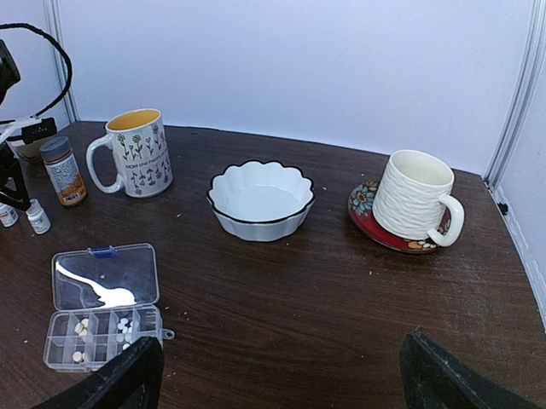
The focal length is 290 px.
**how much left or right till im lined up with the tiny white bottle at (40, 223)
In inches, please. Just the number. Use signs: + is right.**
-14

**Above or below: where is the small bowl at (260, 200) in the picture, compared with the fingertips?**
Above.

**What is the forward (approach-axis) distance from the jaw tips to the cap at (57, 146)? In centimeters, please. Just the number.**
28

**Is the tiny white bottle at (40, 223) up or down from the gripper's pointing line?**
down

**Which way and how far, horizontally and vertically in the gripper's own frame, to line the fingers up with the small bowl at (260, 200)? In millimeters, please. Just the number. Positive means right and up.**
-26, -75

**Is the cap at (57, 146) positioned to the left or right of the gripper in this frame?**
left

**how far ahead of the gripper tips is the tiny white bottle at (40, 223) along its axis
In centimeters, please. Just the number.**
23

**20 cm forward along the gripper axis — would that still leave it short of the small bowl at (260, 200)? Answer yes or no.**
Yes.

